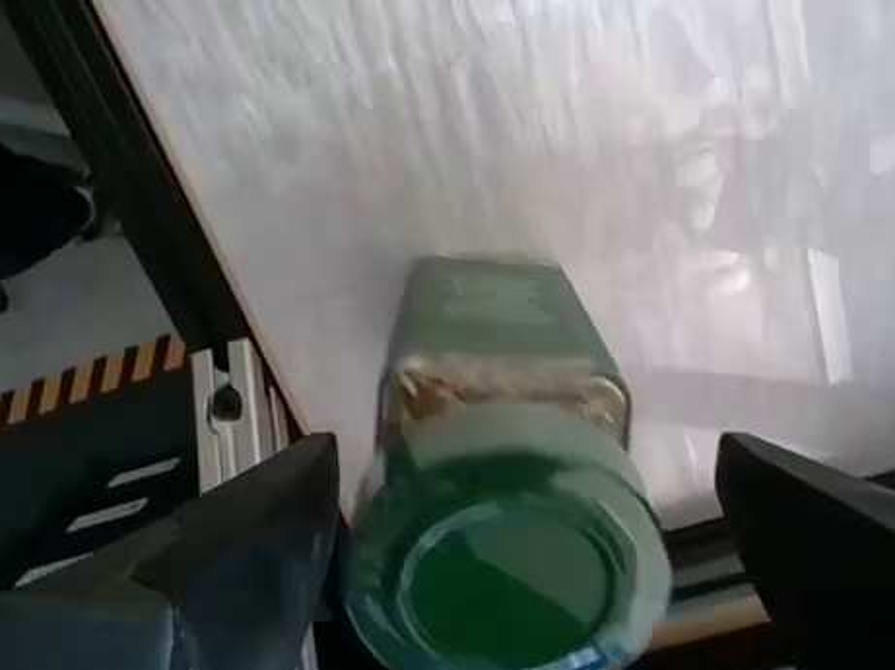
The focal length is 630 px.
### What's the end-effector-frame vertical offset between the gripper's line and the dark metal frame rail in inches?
1.4 inches up

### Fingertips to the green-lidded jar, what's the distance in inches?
1.2 inches

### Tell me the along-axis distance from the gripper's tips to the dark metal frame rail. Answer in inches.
3.2 inches

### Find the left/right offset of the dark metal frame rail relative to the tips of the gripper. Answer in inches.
4.0 inches left

